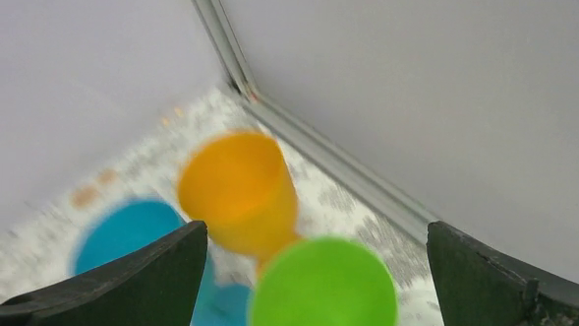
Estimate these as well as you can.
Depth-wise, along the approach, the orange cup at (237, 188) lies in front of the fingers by 12.6 centimetres.
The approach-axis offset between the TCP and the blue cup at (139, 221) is 8.2 centimetres.
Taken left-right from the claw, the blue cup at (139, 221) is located 13.5 centimetres to the left.
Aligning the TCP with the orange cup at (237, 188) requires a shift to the left.
